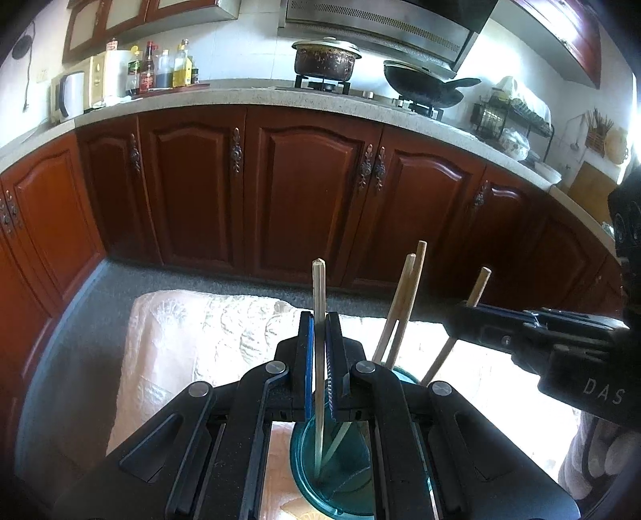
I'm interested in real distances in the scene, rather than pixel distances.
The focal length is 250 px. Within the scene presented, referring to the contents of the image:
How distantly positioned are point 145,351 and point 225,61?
4.185 feet

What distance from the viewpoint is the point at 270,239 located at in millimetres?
911

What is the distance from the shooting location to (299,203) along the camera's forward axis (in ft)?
2.667

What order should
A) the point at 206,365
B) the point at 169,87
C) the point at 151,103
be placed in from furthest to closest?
the point at 169,87, the point at 151,103, the point at 206,365

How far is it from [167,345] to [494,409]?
46.6 centimetres

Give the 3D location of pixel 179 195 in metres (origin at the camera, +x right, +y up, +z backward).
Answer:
(-0.501, 0.243, -0.784)

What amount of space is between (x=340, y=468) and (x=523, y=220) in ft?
3.784

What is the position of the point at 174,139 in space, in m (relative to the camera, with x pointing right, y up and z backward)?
(-0.467, 0.404, -0.646)

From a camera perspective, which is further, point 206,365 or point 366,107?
point 366,107

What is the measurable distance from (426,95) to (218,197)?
33.54 inches

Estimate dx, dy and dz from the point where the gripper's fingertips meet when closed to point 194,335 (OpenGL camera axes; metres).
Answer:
(-0.147, -0.054, -0.132)

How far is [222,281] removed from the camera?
106.2 cm

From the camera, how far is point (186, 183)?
0.756 metres

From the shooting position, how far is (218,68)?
874 mm

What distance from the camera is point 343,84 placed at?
772 millimetres

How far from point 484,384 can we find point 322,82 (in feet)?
3.375

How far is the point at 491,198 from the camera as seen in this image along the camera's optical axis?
29.69 inches

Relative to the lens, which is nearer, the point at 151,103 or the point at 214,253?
the point at 151,103

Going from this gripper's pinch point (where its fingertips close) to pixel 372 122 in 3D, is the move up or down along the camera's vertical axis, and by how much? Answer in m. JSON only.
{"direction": "up", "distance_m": 0.442}

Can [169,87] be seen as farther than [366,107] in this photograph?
Yes

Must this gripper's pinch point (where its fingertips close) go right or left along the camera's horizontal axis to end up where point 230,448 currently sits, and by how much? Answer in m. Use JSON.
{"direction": "left", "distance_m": 0.021}

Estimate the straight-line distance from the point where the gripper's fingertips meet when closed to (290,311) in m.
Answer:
0.179

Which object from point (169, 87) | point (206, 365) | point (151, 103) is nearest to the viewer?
point (206, 365)

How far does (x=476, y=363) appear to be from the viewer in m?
0.293

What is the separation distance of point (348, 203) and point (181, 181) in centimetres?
59.5

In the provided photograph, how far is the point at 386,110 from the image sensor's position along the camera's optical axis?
0.593 m

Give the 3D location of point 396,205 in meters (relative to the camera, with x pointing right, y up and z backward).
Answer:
(0.272, 0.193, -0.806)
